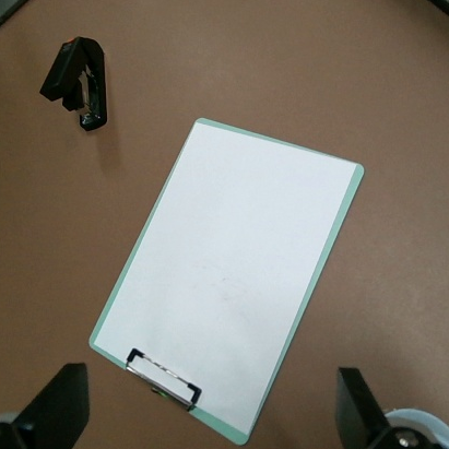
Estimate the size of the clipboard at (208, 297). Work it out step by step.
Physical size ~ 30.3 cm
Opposite edges: (166, 395), (278, 140)
Apparent size = sqrt((278 - 166)**2 + (395 - 140)**2) = 279 px
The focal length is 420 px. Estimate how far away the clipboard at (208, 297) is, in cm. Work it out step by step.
Distance from the camera = focal length * physical size / apparent size = 420 * 30.3 / 279 = 45.6 cm
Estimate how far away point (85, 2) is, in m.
0.68
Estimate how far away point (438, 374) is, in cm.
36.9
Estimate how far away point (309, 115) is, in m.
0.48
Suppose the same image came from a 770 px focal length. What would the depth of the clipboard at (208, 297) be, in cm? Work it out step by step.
Distance from the camera = focal length * physical size / apparent size = 770 * 30.3 / 279 = 83.6 cm
